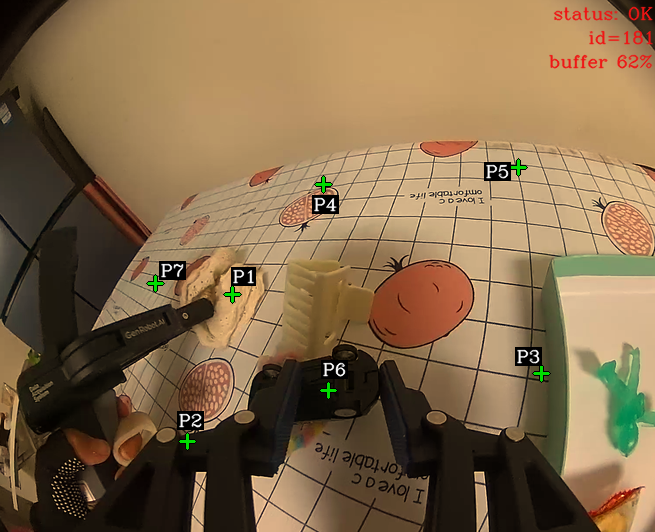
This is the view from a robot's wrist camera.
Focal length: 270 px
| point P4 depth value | 318 millimetres |
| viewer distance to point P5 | 199 millimetres |
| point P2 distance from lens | 60 millimetres |
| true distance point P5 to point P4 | 222 millimetres |
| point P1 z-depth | 217 millimetres |
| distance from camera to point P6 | 110 millimetres |
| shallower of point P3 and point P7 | Point P3 |
